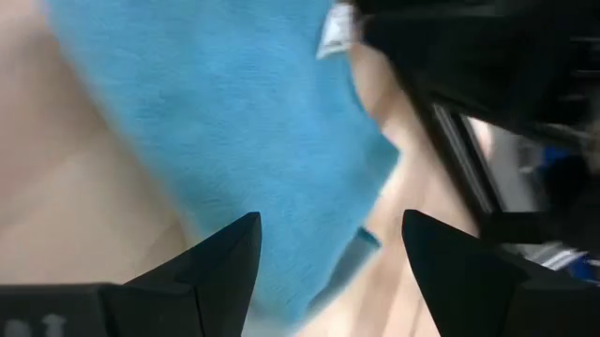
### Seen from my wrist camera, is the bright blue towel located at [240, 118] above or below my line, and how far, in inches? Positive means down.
-1.3

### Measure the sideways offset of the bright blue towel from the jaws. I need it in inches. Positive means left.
1.5

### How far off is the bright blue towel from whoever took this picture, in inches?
5.2

